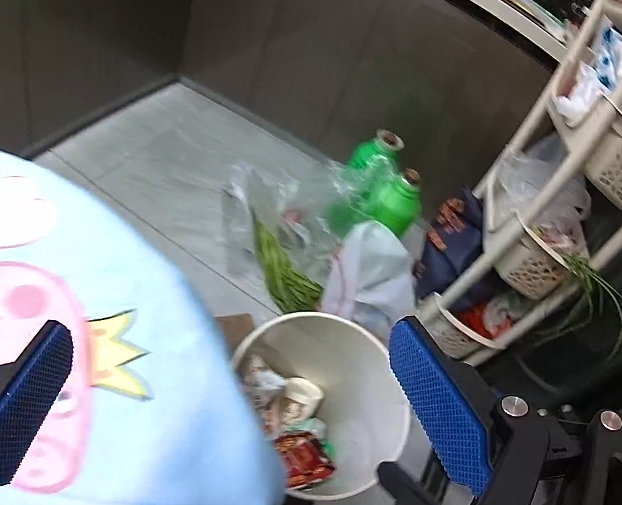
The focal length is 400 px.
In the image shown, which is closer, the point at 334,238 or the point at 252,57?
the point at 334,238

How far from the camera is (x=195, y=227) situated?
3.359ft

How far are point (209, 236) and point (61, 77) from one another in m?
0.606

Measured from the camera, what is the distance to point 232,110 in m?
1.388

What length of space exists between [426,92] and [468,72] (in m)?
0.147

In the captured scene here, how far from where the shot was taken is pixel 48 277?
0.229 m

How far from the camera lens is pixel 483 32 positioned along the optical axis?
2.947 feet

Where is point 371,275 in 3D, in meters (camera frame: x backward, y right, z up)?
(-0.909, 0.141, -0.054)

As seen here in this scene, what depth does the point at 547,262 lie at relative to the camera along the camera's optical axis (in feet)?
2.261

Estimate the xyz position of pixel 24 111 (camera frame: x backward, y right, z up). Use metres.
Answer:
(-0.780, -0.724, 0.358)

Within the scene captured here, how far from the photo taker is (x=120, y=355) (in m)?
0.222

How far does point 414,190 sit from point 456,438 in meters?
0.854

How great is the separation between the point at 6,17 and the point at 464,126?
123.8 cm

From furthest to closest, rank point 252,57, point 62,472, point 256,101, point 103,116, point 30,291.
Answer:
point 256,101 > point 252,57 > point 103,116 > point 30,291 > point 62,472

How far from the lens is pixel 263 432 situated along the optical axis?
9.47 inches

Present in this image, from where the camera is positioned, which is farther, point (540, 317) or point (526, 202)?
point (540, 317)

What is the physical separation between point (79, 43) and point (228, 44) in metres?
0.545

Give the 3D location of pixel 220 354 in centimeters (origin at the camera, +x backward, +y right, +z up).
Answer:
(-25.5, -5.8, -6.9)

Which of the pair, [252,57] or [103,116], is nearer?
[103,116]

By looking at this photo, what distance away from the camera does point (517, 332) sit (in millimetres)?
841

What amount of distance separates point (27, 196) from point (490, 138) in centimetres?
116.8

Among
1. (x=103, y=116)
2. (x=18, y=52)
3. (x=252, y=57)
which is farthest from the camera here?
(x=252, y=57)

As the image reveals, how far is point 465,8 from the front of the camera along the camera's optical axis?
87.8 cm
